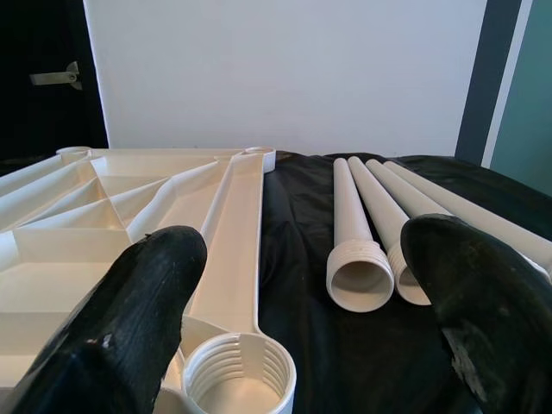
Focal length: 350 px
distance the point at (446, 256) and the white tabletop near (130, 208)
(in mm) 359 mm
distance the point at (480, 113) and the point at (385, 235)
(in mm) 622 mm
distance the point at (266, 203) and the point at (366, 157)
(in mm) 306 mm
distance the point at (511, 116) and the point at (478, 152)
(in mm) 101 mm
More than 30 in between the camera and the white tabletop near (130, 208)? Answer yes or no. No
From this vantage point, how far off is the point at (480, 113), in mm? 767 mm
